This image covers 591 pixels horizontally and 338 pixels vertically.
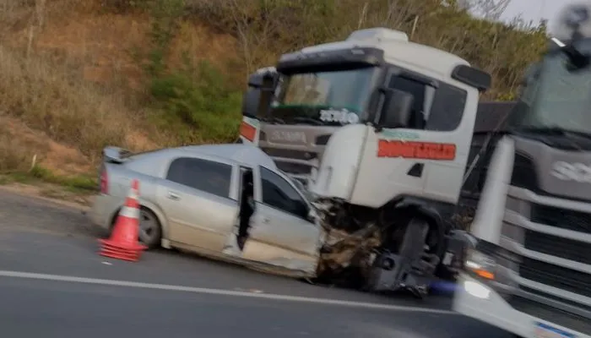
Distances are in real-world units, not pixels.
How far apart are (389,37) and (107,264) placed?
452 centimetres

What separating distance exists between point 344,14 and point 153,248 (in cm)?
1535

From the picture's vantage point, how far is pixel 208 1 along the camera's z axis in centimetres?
2442

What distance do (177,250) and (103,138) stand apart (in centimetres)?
825

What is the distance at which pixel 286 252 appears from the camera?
950cm

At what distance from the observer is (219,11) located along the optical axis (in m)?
24.7

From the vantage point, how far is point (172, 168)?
950 centimetres

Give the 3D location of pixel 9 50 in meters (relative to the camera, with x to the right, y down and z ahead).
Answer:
(-7.45, -3.09, 19.78)

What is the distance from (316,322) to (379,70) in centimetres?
339

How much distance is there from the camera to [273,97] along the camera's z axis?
419 inches

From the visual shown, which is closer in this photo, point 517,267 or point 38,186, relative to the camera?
point 517,267

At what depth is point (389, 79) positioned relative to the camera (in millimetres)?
9359

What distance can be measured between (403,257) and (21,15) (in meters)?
17.8

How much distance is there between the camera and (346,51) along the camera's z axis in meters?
9.59

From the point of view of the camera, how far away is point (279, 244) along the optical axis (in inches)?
371

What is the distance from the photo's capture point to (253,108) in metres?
10.9

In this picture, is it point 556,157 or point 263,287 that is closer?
point 556,157

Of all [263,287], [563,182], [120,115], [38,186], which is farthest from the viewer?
[120,115]

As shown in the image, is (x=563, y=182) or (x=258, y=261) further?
(x=258, y=261)

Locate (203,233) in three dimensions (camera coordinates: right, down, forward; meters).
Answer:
(-1.12, 0.78, 9.18)

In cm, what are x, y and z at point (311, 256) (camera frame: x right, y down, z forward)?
(21, 111, 962)

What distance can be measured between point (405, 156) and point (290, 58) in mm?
2194

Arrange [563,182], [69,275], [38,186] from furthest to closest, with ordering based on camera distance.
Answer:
1. [38,186]
2. [69,275]
3. [563,182]
